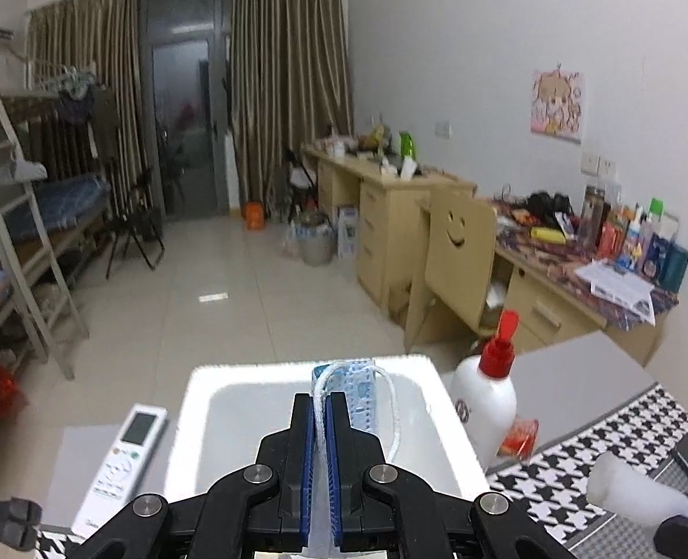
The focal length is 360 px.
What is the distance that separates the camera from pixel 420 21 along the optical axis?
1.994 meters

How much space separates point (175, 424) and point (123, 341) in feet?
5.461

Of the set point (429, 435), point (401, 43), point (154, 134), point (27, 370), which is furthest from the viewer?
point (154, 134)

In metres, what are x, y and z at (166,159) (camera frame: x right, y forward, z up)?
(-1.812, 3.250, 1.292)

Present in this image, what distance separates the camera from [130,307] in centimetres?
198.6

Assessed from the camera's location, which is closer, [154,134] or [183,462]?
[183,462]

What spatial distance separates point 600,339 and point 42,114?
3877 mm

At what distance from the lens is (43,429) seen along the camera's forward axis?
105.3 cm

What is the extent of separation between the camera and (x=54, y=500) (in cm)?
23.7

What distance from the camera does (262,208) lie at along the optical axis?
320.8cm

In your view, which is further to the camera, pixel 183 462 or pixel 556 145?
pixel 556 145

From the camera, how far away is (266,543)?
0.060m

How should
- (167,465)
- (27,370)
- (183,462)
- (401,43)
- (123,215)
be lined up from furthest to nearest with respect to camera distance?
(123,215) > (401,43) > (27,370) > (167,465) > (183,462)

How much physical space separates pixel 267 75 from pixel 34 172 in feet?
8.178

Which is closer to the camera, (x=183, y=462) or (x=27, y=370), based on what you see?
(x=183, y=462)

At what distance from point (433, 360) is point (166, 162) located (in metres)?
3.232

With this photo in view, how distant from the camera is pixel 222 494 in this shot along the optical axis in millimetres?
65

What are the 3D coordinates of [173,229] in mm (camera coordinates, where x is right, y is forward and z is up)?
(-1705, 3311, 534)

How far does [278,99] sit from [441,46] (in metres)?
1.857

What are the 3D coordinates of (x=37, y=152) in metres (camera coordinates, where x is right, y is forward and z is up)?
(-3.038, 2.454, 1.394)

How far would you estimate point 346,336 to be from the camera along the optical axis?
183.7 cm

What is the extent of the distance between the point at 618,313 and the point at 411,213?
1231 millimetres

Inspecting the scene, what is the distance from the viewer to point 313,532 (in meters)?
0.093
